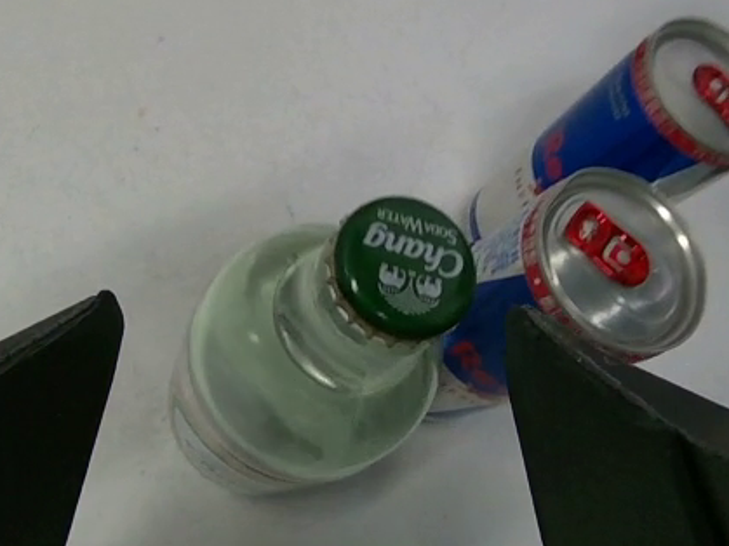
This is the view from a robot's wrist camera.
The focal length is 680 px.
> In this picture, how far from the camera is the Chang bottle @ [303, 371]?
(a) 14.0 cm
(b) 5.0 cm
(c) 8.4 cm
a
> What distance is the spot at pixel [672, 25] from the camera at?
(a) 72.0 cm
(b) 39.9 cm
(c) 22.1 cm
c
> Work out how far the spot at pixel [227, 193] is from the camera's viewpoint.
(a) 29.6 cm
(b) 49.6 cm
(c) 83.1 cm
a
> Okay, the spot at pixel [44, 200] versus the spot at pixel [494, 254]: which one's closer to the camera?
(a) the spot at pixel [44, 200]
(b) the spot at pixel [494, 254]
b
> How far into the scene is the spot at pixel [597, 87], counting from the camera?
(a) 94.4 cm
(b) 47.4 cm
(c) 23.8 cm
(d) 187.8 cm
c
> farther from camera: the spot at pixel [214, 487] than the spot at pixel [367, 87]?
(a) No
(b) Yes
a
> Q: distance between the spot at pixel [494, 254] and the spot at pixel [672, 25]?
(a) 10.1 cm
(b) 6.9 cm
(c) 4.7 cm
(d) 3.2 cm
a
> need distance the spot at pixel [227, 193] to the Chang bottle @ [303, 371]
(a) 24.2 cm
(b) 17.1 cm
b
